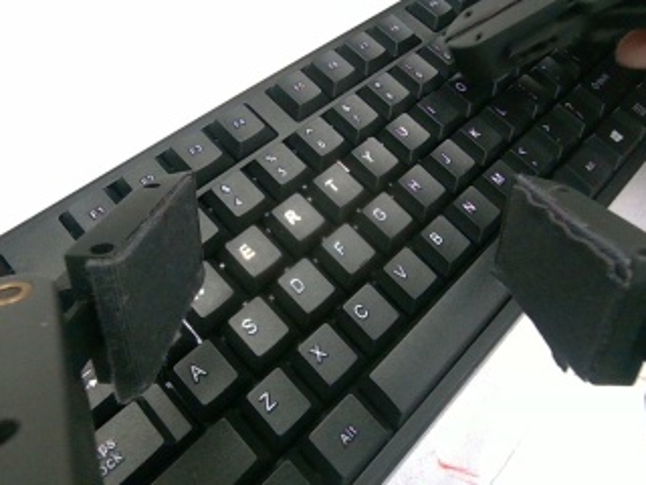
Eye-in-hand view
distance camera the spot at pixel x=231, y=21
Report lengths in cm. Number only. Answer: 20.9
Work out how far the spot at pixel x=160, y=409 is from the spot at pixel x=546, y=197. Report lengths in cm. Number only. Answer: 10.7
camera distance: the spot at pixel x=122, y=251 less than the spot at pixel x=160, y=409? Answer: yes
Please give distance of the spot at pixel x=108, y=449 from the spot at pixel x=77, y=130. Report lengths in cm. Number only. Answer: 12.1
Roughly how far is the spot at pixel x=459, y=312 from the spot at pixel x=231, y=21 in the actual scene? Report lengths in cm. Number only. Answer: 17.0
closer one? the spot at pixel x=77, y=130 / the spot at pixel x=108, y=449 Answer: spot at pixel x=108, y=449
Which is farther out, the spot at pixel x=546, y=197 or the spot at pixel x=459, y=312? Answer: spot at pixel x=459, y=312
